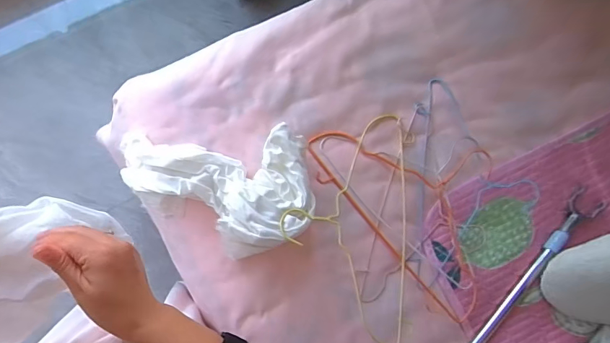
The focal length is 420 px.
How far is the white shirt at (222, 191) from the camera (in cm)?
72.9
